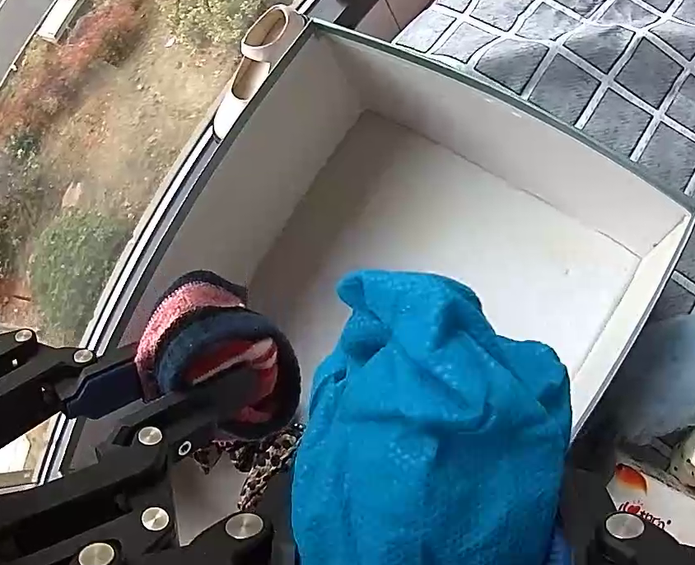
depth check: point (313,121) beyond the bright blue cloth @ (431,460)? yes
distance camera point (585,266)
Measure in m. 0.26m
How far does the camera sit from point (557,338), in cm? 26cm
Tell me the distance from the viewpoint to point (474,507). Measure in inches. 3in
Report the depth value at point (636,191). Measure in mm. 186mm
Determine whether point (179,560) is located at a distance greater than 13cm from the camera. no
